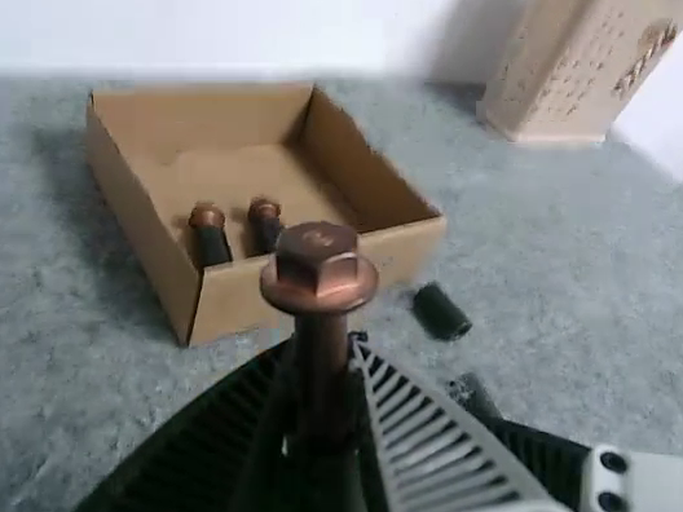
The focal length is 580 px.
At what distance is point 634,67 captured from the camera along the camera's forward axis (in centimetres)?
53.1

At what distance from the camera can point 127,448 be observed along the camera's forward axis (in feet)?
0.771

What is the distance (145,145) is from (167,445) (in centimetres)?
30.0

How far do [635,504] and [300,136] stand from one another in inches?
14.00

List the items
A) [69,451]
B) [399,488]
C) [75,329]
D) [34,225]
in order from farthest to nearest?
[34,225]
[75,329]
[69,451]
[399,488]

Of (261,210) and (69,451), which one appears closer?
(69,451)

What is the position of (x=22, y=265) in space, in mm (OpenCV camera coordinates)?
(-154, 5, 284)

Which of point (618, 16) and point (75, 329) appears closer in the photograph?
point (75, 329)

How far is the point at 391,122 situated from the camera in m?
0.509

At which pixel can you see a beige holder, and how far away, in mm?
(594, 40), 487 mm

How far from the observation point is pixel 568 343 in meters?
0.366

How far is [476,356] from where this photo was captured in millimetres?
334

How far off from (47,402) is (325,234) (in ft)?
0.630

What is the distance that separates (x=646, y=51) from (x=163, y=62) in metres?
0.411

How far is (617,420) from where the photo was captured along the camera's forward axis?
0.330m

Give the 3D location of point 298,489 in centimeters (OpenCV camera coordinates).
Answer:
(-0.9, 5.1, 12.7)

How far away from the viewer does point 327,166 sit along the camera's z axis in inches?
16.14

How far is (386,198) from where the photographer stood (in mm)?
369

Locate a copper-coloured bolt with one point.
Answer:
(317, 270)
